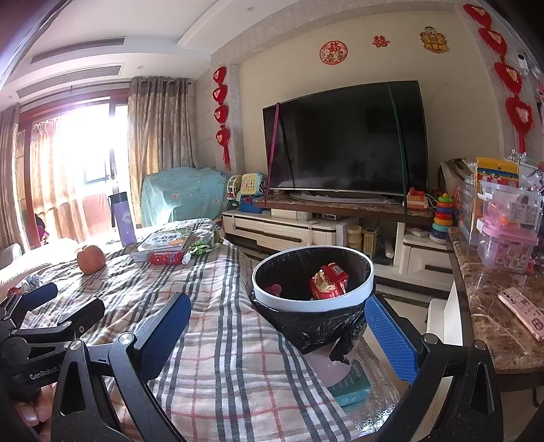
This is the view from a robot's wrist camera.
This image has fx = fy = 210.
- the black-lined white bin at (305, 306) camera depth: 9.8 inches
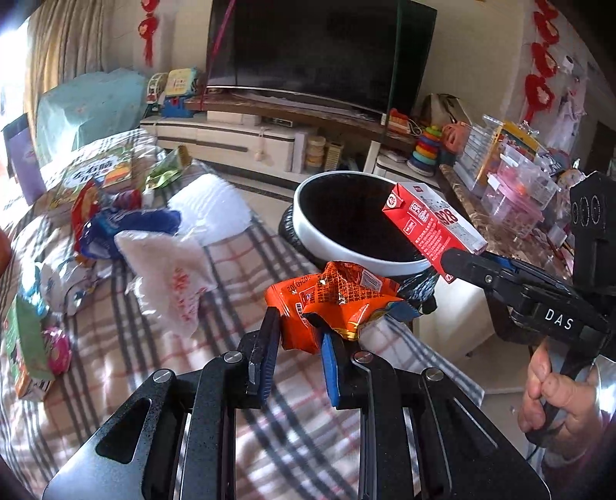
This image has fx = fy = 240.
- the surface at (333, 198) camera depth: 14.3 inches
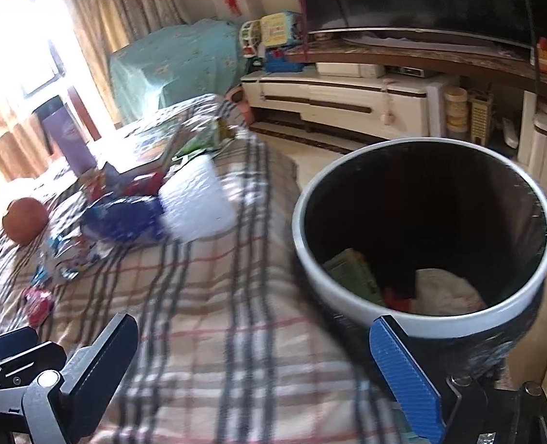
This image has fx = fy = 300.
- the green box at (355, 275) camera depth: 9.6 inches
